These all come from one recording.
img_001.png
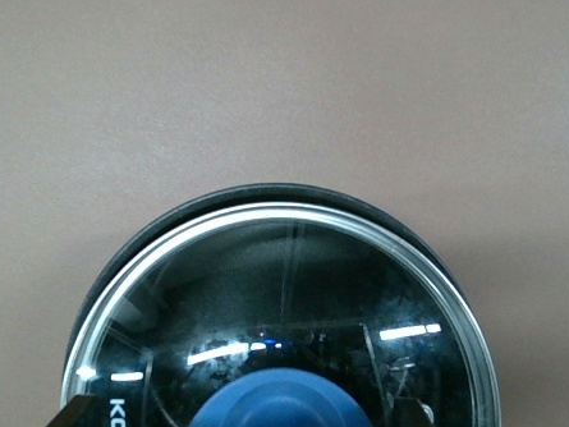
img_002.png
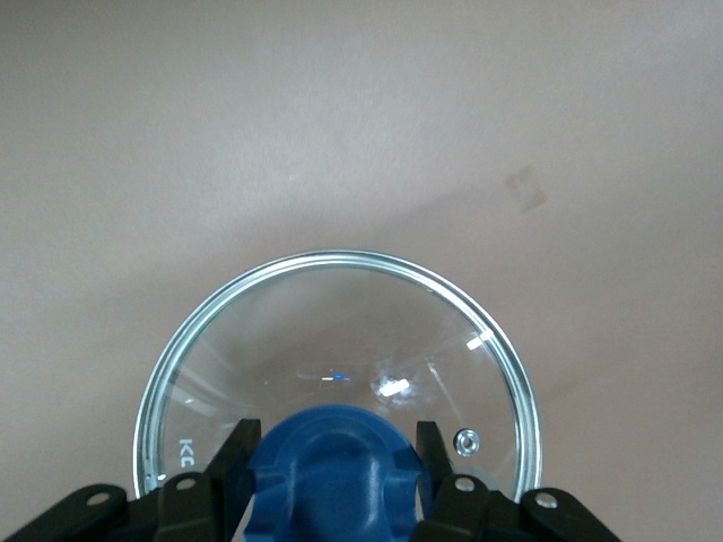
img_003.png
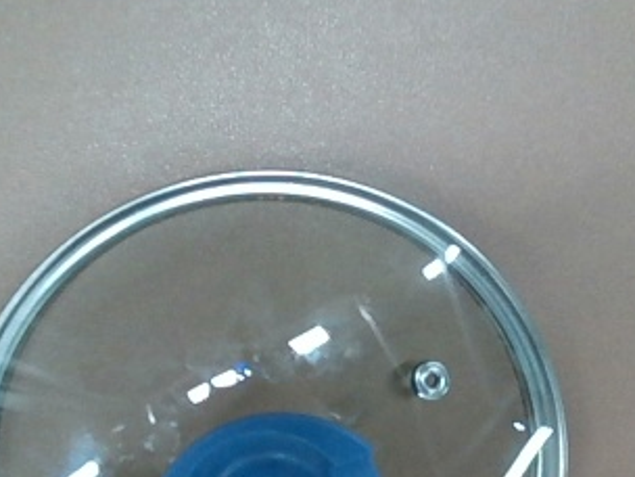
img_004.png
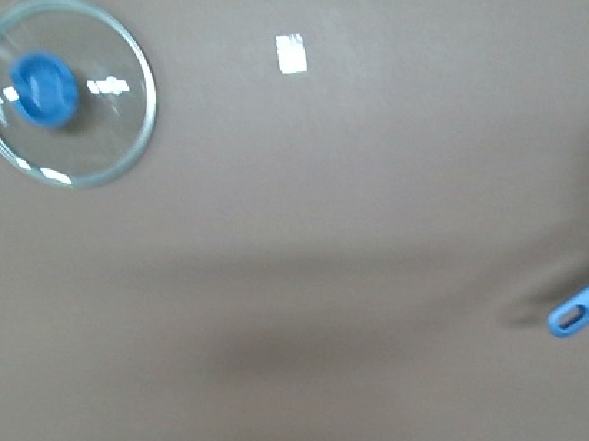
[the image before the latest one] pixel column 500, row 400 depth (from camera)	23 cm
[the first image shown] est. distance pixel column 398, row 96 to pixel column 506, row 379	17 cm
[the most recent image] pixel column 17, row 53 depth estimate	55 cm
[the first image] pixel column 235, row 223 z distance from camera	19 cm
